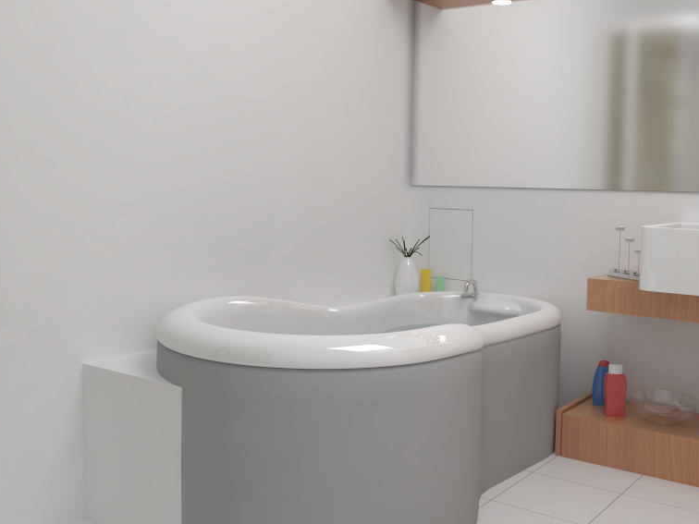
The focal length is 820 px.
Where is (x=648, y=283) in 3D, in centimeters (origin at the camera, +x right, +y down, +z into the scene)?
(102, 7, 277)

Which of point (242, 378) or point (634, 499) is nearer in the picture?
point (242, 378)

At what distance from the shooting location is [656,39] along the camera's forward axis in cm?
320

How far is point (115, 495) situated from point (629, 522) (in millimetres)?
1594

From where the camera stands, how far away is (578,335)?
351 cm

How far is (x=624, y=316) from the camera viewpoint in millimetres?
3382

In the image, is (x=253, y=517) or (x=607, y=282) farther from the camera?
(x=607, y=282)

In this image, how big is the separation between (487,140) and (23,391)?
7.30 ft

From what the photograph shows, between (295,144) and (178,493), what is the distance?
148 centimetres

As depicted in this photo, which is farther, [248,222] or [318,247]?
[318,247]

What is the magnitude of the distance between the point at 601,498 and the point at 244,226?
1.58 metres

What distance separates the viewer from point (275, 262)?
3.23 m

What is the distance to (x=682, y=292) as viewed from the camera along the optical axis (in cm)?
270

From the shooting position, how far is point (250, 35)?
3.02 metres

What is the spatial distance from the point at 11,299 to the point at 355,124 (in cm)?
172

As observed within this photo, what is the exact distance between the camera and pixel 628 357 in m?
3.39

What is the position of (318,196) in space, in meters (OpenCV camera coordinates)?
(-0.13, -0.27, 3.41)

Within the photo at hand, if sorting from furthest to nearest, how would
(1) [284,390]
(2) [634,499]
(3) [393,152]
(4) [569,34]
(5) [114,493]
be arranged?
(3) [393,152]
(4) [569,34]
(2) [634,499]
(5) [114,493]
(1) [284,390]

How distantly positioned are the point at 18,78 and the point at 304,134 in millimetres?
1244

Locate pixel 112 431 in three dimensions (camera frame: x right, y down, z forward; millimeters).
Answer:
(-708, 505, 2494)

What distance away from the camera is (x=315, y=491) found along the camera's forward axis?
2.15 m

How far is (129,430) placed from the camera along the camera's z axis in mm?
2443

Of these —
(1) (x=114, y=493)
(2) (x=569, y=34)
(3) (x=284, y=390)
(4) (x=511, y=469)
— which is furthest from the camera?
(2) (x=569, y=34)
